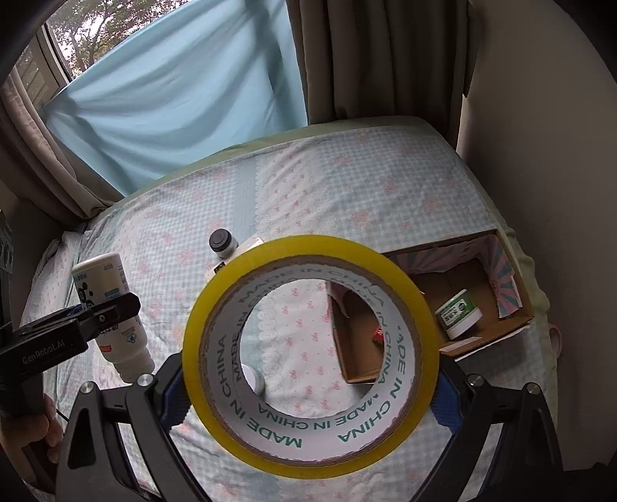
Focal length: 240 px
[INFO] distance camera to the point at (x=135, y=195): 29.4 in.
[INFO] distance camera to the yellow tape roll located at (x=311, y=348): 15.7 in.
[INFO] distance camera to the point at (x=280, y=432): 3.5 in.
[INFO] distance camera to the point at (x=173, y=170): 38.3 in.
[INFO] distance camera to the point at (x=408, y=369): 3.3 in.
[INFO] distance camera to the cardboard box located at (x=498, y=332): 10.0 in.
